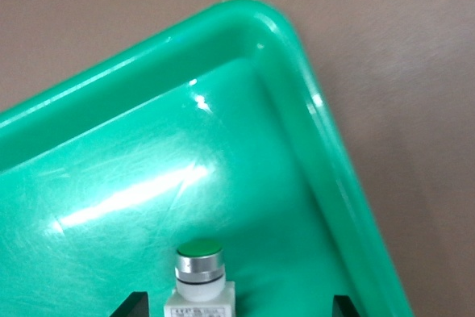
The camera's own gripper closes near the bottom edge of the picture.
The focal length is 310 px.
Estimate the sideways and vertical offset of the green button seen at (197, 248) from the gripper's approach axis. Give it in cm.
It's 2.6 cm to the left and 2.9 cm up.
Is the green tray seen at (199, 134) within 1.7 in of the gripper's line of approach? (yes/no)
no
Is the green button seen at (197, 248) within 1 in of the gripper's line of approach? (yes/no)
no
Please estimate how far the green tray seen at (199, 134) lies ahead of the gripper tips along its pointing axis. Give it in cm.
2.8 cm more.
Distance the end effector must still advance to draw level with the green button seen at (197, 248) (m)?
0.021 m from the fingertips.
